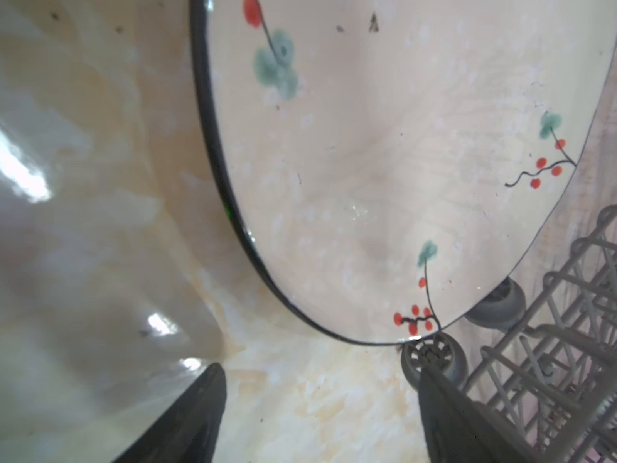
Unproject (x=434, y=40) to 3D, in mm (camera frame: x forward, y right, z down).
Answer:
(101, 50, -71)

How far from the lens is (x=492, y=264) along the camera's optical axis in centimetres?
14.9

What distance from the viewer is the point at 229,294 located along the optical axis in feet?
0.320

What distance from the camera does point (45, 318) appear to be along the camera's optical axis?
75mm

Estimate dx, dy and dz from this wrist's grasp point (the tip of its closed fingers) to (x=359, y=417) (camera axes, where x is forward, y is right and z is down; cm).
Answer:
(7.2, 3.0, 6.2)

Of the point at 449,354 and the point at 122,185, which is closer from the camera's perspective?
the point at 122,185

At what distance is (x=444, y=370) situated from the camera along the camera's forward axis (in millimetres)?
138

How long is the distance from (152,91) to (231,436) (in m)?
0.133

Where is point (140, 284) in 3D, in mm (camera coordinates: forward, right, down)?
(83, -52, 16)

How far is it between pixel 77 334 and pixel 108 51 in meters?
0.074

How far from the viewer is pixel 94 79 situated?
0.211 ft

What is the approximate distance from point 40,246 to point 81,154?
0.025 meters

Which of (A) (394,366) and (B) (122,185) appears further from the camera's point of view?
(A) (394,366)

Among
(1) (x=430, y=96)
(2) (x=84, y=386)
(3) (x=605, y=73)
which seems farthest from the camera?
(3) (x=605, y=73)

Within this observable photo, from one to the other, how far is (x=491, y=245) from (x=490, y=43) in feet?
0.319

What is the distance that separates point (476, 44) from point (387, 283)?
0.351ft

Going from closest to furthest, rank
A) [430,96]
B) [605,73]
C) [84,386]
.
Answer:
[84,386], [430,96], [605,73]

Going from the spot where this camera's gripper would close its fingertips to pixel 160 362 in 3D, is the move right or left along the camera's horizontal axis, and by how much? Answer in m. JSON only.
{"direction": "left", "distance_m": 0.055}

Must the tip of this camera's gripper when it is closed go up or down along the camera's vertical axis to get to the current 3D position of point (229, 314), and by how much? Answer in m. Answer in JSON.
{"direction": "up", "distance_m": 0.021}

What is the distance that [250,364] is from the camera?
0.369 feet

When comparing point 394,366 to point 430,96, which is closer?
point 430,96

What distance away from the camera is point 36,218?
2.67 inches

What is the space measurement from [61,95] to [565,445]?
0.656 feet

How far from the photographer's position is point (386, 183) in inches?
4.40

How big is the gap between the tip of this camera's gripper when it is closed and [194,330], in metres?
0.048

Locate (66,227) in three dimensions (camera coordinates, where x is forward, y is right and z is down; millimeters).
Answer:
(71, -63, -1)

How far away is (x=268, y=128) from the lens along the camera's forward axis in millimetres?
81
